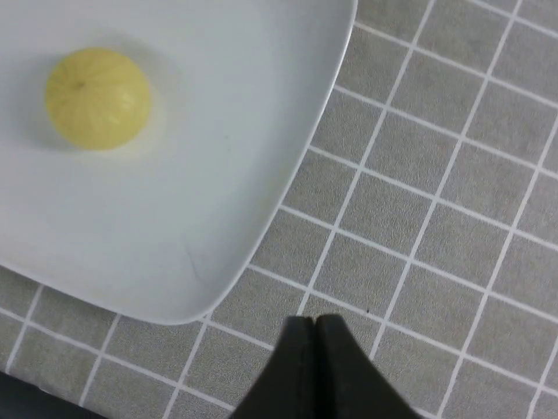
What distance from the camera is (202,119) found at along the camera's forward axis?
1.023ft

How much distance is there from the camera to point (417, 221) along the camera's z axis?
1.017ft

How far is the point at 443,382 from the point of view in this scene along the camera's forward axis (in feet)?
0.989

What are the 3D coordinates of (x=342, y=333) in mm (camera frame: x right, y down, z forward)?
(13, 25, 104)

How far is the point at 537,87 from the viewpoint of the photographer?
0.313 meters

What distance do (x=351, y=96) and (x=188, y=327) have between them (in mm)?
167

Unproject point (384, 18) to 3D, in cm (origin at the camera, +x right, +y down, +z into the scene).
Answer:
(6.3, -11.4, 31.9)

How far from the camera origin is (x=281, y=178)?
0.302 meters

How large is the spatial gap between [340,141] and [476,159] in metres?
0.081

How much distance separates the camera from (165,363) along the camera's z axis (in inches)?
12.14

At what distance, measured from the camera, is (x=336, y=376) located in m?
0.087

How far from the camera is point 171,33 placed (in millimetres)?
316

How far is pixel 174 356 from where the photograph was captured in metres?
0.308

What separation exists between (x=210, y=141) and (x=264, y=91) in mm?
43

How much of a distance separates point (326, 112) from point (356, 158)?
0.109ft

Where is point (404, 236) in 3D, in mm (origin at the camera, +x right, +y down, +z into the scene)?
(74, 16, 310)

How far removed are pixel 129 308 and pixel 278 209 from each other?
102mm

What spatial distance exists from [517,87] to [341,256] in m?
0.146
